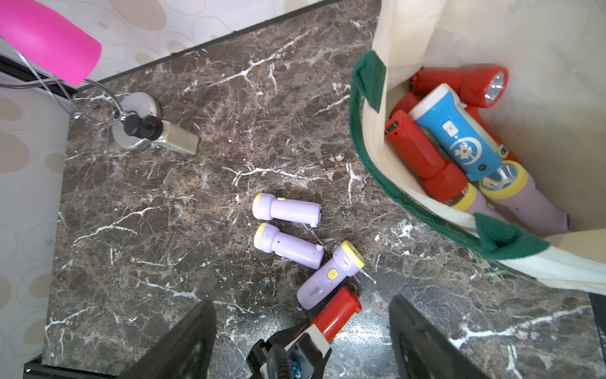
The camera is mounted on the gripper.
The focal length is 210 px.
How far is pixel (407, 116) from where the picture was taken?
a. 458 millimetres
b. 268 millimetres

b. 268 millimetres

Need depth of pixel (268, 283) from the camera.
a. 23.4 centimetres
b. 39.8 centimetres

b. 39.8 centimetres

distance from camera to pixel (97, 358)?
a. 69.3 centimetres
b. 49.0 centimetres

b. 49.0 centimetres

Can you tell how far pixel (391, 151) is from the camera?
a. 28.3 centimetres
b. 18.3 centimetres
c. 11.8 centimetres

a. 28.3 centimetres

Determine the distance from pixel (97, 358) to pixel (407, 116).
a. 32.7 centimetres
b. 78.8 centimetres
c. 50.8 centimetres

b. 78.8 centimetres

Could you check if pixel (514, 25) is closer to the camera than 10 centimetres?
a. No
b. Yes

a. No

